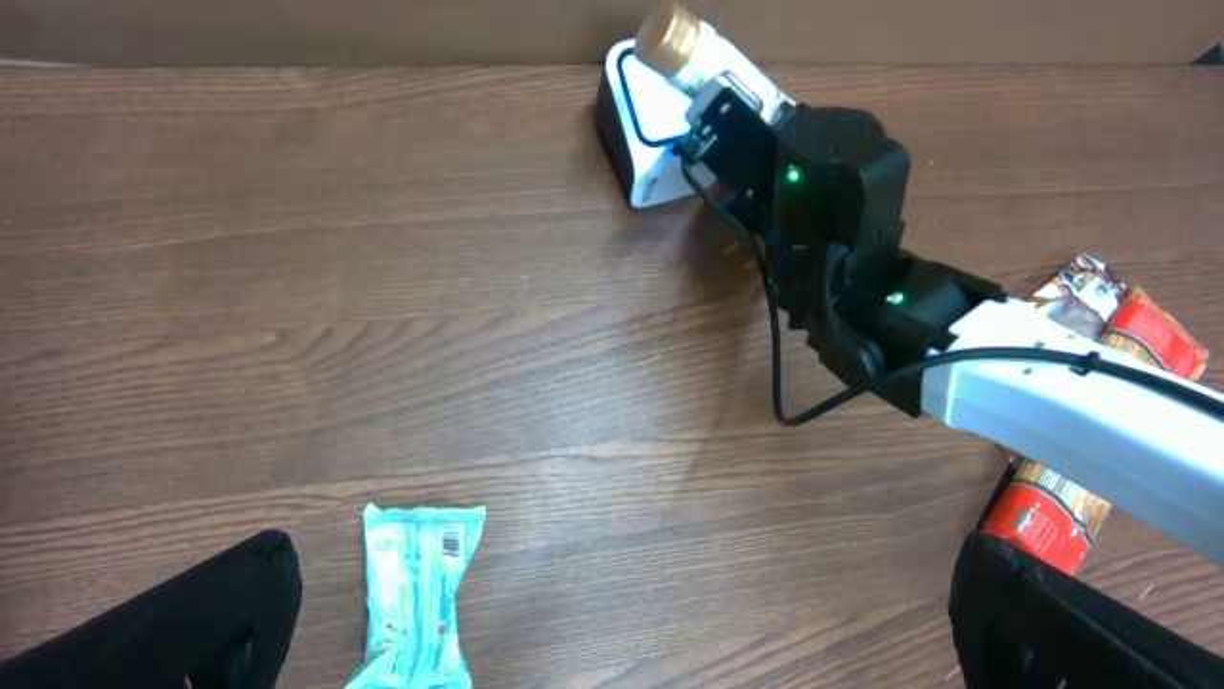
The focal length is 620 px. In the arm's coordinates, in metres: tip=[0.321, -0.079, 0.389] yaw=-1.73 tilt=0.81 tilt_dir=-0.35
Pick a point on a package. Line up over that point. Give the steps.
Package: pixel (423, 538)
Where the gripper would land: (507, 561)
Error right in the picture ≈ -0.060 m
Error up in the picture ≈ 0.015 m
Picture right, in the arm's axes = (cos(yaw), sin(yaw)) = (cos(-1.73), sin(-1.73)) = (-0.159, -0.987)
Picture up, in the arm's axes = (-sin(yaw), cos(yaw)) = (0.987, -0.159)
Move = error right · picture right + error up · picture up = -0.060 · (-0.159, -0.987) + 0.015 · (0.987, -0.159) = (0.024, 0.057) m
New position = tip + move = (0.321, -0.079) + (0.024, 0.057) = (0.345, -0.022) m
Distance to move = √(0.024² + 0.057²) = 0.062 m
Already lined up (within 0.02 m)? 0.062 ≥ 0.02, so no
